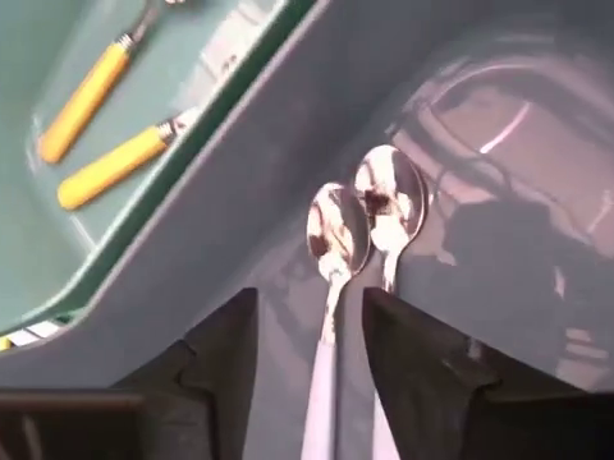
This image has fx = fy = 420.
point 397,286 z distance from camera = 7in.
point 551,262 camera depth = 6in.
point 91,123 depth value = 10in.
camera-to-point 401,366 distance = 3in.
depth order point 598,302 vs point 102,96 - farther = Point 102,96.
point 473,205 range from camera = 7in.
